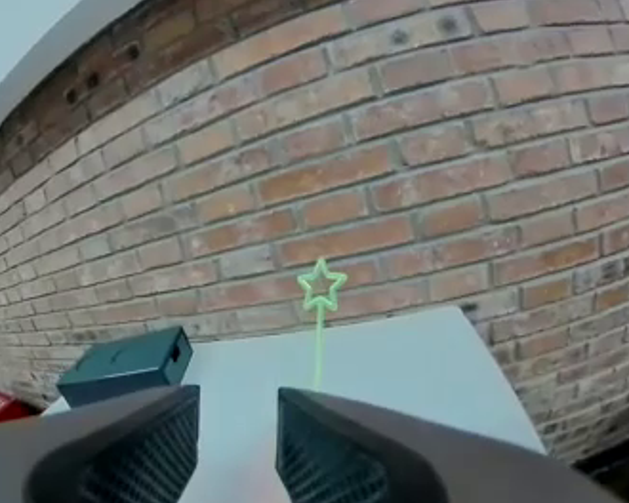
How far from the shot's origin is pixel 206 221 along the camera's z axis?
1.684ft

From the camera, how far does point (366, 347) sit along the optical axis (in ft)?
1.588

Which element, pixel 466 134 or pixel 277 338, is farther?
pixel 277 338

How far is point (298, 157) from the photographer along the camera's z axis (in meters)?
0.468

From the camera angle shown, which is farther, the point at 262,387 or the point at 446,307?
the point at 446,307

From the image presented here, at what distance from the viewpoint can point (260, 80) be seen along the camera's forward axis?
17.02 inches

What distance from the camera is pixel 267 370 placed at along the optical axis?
477 mm

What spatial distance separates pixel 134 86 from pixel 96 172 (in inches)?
8.28

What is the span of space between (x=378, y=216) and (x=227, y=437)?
411mm

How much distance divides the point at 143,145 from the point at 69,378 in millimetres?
494

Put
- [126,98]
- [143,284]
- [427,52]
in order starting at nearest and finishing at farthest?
[427,52] < [126,98] < [143,284]

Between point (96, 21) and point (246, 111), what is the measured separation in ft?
1.098

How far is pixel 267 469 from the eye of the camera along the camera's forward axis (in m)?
0.295

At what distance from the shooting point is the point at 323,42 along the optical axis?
410 millimetres

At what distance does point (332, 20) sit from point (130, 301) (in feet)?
2.346

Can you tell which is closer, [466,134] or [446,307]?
[466,134]

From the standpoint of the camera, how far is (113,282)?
0.577 metres

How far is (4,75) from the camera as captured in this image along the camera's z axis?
0.297 m

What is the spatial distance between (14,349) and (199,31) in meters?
1.358

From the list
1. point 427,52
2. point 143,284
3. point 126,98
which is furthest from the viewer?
point 143,284

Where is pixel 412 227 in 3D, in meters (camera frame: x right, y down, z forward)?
(0.165, -0.039, 0.489)

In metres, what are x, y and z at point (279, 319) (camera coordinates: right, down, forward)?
(-0.067, 0.135, 0.562)

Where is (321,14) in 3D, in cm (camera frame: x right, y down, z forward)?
(3.1, -37.9, 39.4)
